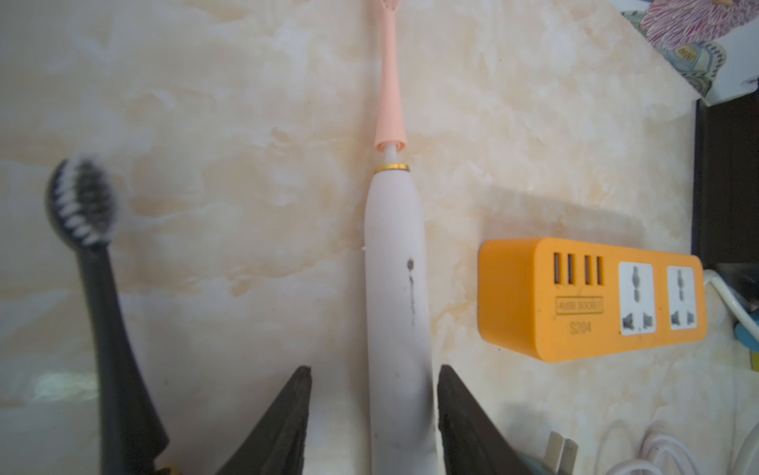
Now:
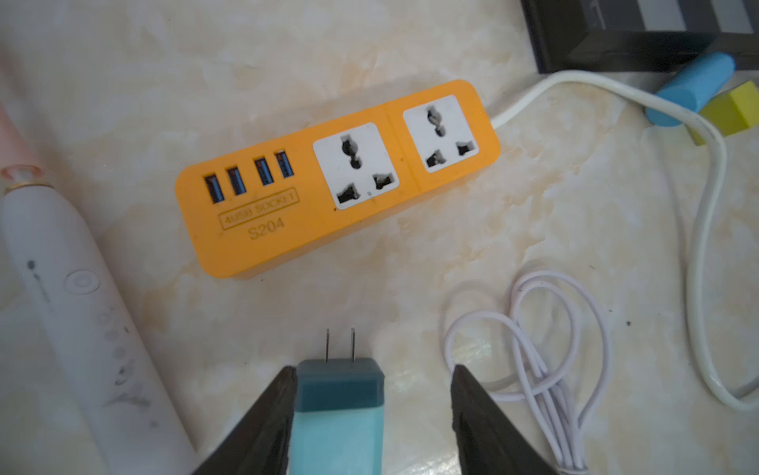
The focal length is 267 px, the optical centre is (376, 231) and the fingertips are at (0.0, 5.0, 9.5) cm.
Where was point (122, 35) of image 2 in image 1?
[466, 53]
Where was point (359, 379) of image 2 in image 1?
out of view
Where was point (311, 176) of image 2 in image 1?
[613, 293]
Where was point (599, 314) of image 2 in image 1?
out of view
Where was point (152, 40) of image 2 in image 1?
[484, 70]
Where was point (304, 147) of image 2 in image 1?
[614, 262]
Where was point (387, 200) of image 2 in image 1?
[646, 341]
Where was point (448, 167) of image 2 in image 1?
[680, 330]
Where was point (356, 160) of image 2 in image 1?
[637, 294]
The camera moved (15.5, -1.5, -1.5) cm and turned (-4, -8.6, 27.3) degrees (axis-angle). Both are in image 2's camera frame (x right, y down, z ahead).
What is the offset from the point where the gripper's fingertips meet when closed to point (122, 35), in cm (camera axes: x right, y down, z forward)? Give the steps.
In image 1: (466, 53)
Lens distortion: small
Without the rotation = (466, 53) rotated by (4, 8.6, -27.3) degrees = (410, -17)
Parallax in x = 410 - 122 = 288 px
Pixels from centre = 410 - 376 = 34 px
Depth = (focal length × move right - pixels from centre × move ahead) / parallax = (267 × 15.5 - 34 × (-1.5)) / 288 = (4138.5 - (-51)) / 288 = 4189.5 / 288 = 14.5 cm
Right of the camera ≈ -13.8 cm
Down from the camera ≈ -10.0 cm
From the fingertips = (right, down, depth) - fingertips = (-13.8, -10.0, 14.5) - (0.0, 5.0, 9.5) = (-13.8, -15.0, 5.0) cm
Between the fingers? no
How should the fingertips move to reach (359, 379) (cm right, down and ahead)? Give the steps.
In image 1: out of view, so can't triangulate
Estimated depth ≈ 11.6 cm
Right of the camera ≈ -0.7 cm
Down from the camera ≈ 6.0 cm
From the fingertips = (right, down, depth) - fingertips = (-0.7, 6.0, 11.6) - (0.0, 5.0, 9.5) = (-0.7, 1.0, 2.1) cm
Between the fingers? no
